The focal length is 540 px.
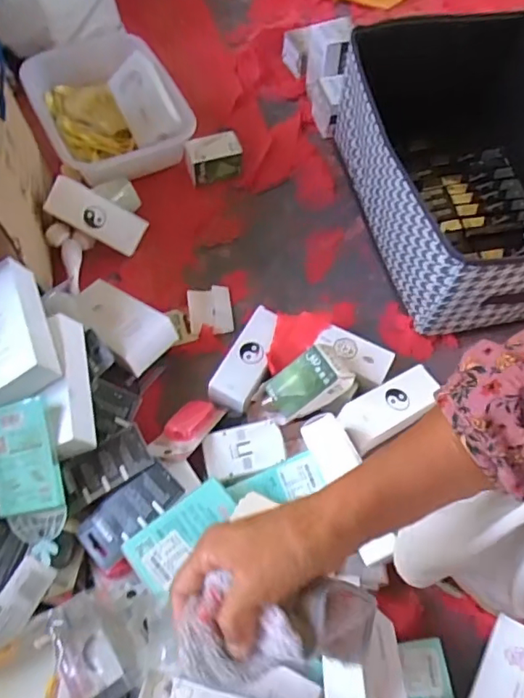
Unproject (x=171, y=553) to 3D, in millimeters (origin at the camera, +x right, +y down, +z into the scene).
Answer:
(-83, 189, 496)

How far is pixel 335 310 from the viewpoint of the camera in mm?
738

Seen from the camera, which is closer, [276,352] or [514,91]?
[276,352]

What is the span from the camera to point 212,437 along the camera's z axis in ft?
2.014

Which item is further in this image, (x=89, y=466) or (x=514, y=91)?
(x=514, y=91)

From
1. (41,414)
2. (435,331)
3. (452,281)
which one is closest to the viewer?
(41,414)

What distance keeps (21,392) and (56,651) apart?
0.236m

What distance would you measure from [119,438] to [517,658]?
450 millimetres

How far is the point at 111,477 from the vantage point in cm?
54.9

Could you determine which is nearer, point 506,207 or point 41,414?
point 41,414

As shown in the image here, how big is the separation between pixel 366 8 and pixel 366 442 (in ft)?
3.010

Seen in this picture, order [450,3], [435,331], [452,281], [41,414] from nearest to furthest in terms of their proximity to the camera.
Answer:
[41,414] → [452,281] → [435,331] → [450,3]

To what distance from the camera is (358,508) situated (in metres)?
0.325

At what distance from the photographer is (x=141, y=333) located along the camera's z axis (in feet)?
2.139

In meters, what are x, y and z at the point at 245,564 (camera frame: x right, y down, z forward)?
(-0.009, 0.123, 0.307)

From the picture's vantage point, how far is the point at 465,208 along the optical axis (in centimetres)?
82.7

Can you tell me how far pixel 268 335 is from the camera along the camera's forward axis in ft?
2.214

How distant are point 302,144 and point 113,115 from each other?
31.4cm

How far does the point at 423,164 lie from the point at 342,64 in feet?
0.669

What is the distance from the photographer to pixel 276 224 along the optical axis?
0.836 m

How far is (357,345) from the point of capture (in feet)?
2.222

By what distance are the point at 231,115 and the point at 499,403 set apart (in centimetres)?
80.0

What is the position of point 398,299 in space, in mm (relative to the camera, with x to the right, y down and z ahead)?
(195, -71, 764)
